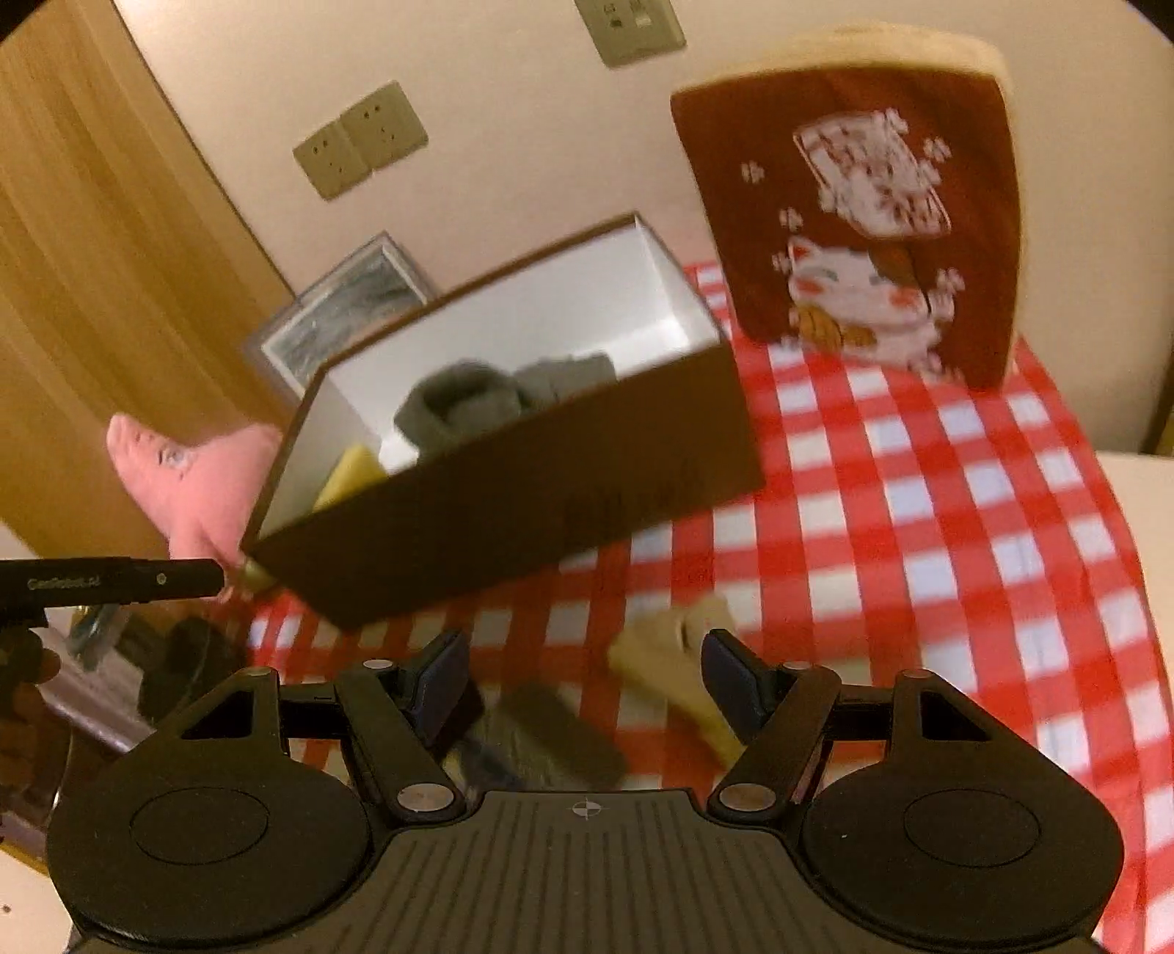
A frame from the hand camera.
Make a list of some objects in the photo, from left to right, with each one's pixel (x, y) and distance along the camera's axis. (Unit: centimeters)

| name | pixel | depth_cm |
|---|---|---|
| pink plush toy | [202, 497] | 41.2 |
| beige wall socket | [328, 158] | 51.1 |
| yellow object | [358, 469] | 42.9 |
| silver picture frame | [377, 284] | 58.0 |
| beige wall socket | [384, 128] | 48.3 |
| gray cloth | [460, 402] | 39.8 |
| yellow object | [659, 653] | 27.7 |
| brown cardboard box | [673, 437] | 29.9 |

